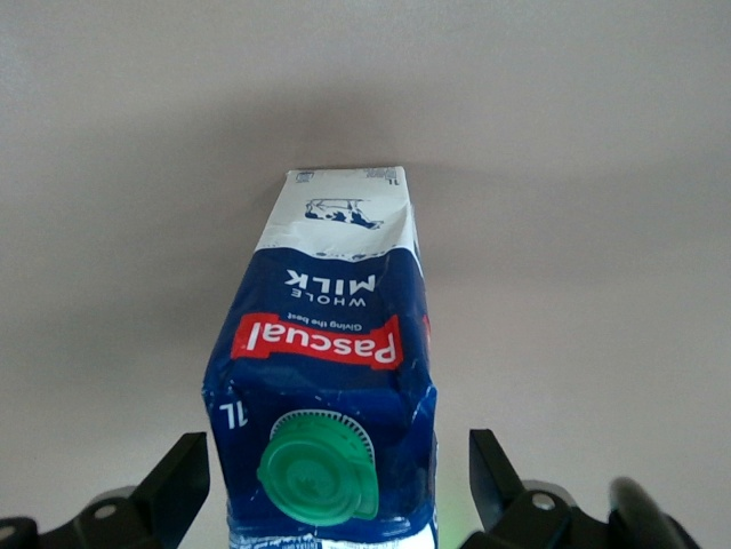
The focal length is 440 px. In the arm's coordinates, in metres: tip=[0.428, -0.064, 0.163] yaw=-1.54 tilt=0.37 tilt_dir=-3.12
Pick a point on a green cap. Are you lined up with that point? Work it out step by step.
Green cap: pixel (315, 474)
Spot straight below the gripper: (339, 437)
Offset right in the image ≈ -0.003 m
Offset up in the image ≈ 0.026 m (measured parallel to the ground, though from here the point appears below the landing spot)
Image right, in the arm's axes = (cos(yaw), sin(yaw)) = (cos(-1.54), sin(-1.54)) = (0.031, -1.000)
Image up, in the arm's axes = (-sin(yaw), cos(yaw)) = (1.000, 0.031)
Move = offset right * image right + offset up * image up = -0.003 * (0.031, -1.000) + 0.026 * (1.000, 0.031) = (0.026, 0.004) m
Goal = tip + move = (0.428, -0.064) + (0.026, 0.004) = (0.454, -0.060) m
Distance to move = sqrt(0.026^2 + 0.004^2) = 0.026 m
Lined up (within 0.02 m)? 0.026 >= 0.02, so no
